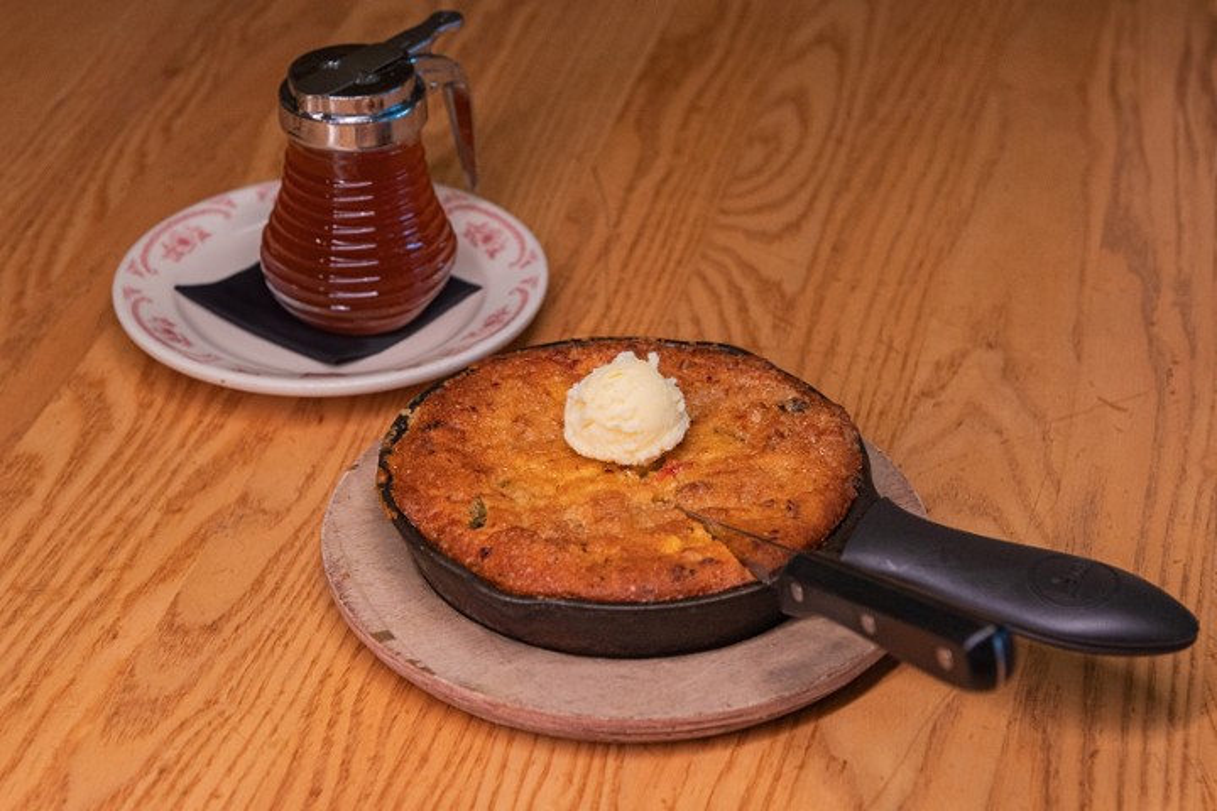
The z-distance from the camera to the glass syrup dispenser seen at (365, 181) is 39.0 in.
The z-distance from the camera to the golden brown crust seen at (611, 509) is 33.1 in.
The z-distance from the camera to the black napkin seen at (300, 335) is 40.1 in.
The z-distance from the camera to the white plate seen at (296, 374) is 39.0 in.
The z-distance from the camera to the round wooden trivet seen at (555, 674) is 32.0 in.
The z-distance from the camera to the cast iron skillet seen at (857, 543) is 32.1 in.
